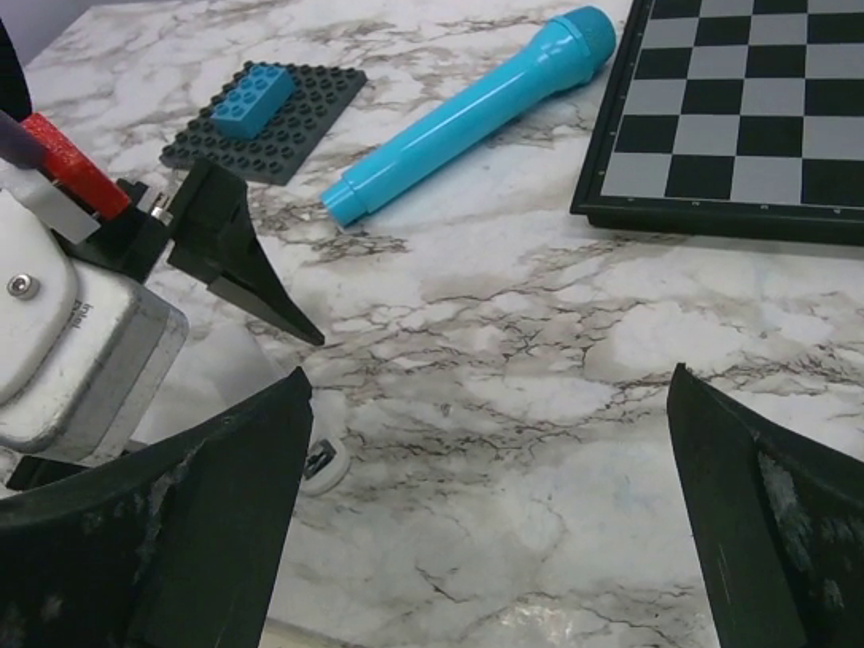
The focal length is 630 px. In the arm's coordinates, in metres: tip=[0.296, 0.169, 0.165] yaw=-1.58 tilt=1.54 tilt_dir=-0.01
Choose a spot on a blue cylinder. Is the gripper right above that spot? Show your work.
Blue cylinder: pixel (575, 45)
Where the gripper would land: (576, 574)
Error right in the picture ~ 0.031 m
Error up in the picture ~ 0.325 m
Picture right, in the arm's axes = (cos(yaw), sin(yaw)) = (cos(-1.58), sin(-1.58)) = (-0.009, -1.000)
Picture up, in the arm's axes = (-sin(yaw), cos(yaw)) = (1.000, -0.009)
Move = error right * picture right + error up * picture up = 0.031 * (-0.009, -1.000) + 0.325 * (1.000, -0.009) = (0.325, -0.034) m
Goal = tip + move = (0.296, 0.169) + (0.325, -0.034) = (0.621, 0.135) m
Distance to move = sqrt(0.325**2 + (-0.034)**2) = 0.327 m
Lined up (within 0.02 m)? 0.327 >= 0.02, so no
